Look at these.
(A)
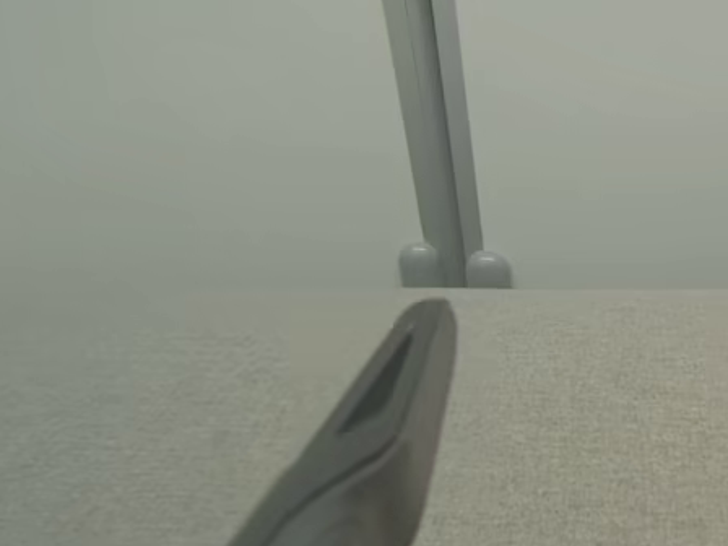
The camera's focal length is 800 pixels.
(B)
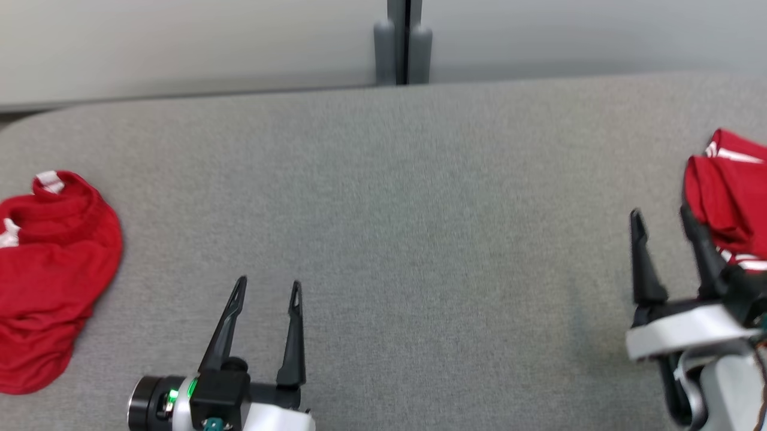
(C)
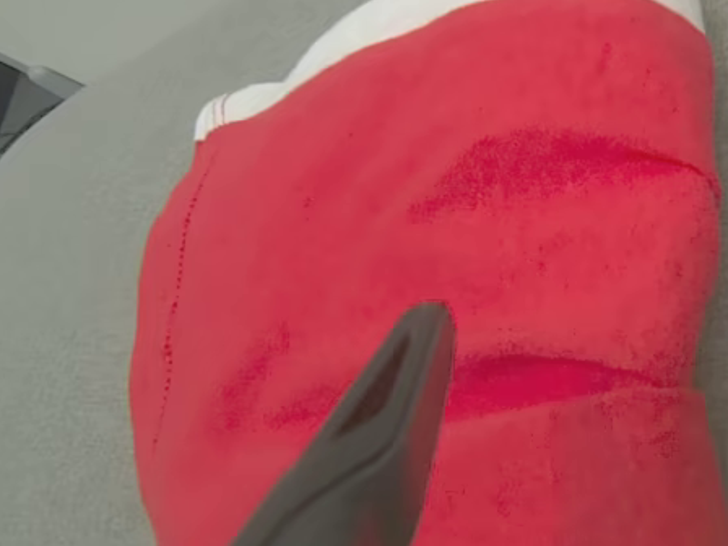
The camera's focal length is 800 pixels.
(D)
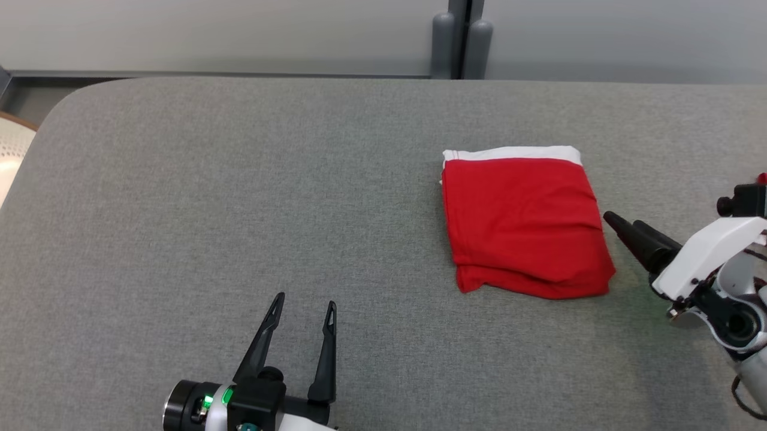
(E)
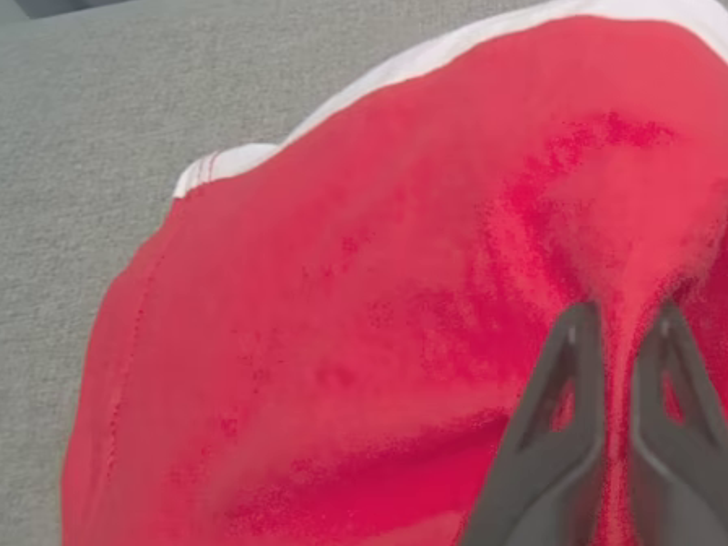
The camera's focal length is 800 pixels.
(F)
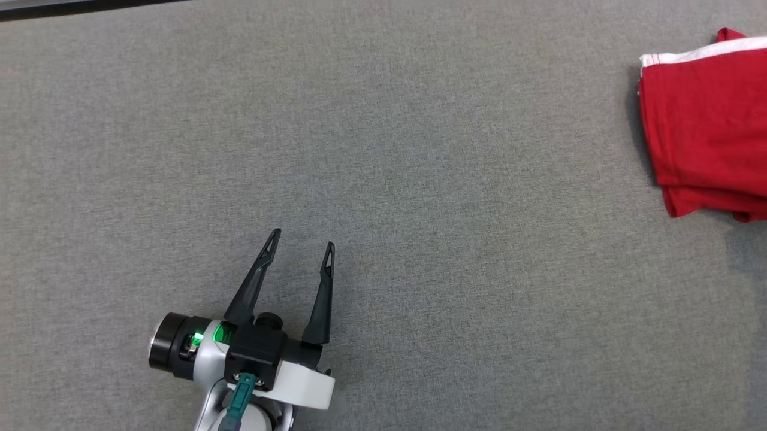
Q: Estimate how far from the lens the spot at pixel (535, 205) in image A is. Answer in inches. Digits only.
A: 27.5
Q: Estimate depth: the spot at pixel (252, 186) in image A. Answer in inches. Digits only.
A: 31.2
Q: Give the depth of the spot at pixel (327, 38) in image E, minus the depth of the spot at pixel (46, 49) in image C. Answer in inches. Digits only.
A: -34.9
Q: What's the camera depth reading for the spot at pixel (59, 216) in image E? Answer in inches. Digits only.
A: 11.7
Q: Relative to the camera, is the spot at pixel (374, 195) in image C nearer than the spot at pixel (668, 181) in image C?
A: No.
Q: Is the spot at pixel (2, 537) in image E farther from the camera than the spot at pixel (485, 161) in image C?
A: Yes.
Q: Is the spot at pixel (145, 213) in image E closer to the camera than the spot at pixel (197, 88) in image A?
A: Yes.
